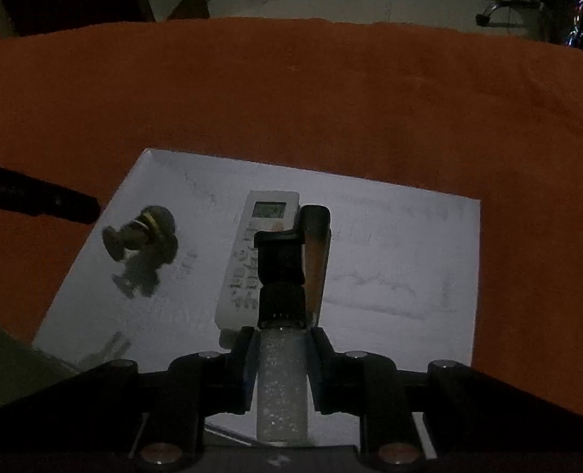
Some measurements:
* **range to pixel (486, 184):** 38.7 centimetres.
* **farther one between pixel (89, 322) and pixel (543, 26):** Pixel (543, 26).
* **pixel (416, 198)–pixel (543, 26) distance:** 158.4 centimetres.
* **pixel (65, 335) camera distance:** 31.3 centimetres.
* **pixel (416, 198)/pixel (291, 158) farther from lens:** Pixel (291, 158).
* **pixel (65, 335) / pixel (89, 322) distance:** 2.8 centimetres.
